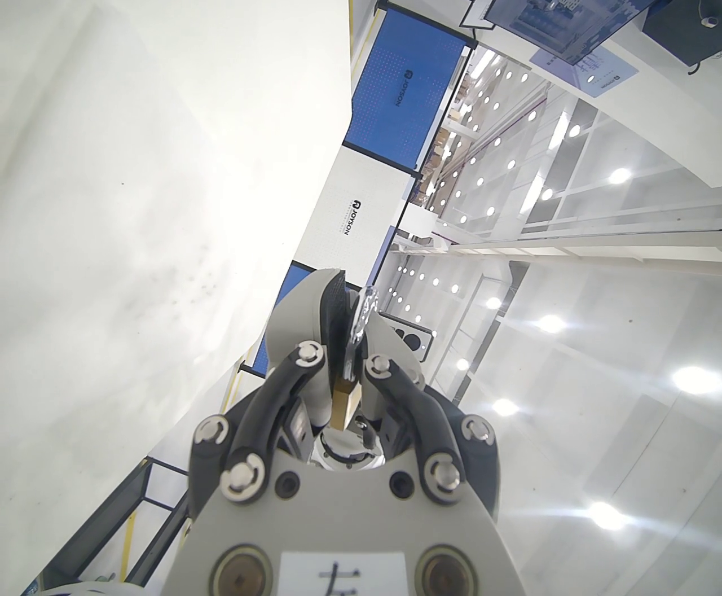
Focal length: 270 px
**Checking: how far is point x=385, y=97 from point x=212, y=226, in feet? Return JSON.**
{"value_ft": 10.7}

**When you look at this photo, can you tell me which of the two, point x=577, y=492 or point x=594, y=40, is positioned farther away from the camera that took it? Return JSON.**
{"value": "point x=577, y=492"}

**Say the depth of point x=479, y=261. [feet] Return JSON.**
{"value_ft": 32.3}

**From this vantage point, how far off is point x=463, y=267, in feet? Return JSON.**
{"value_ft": 33.9}

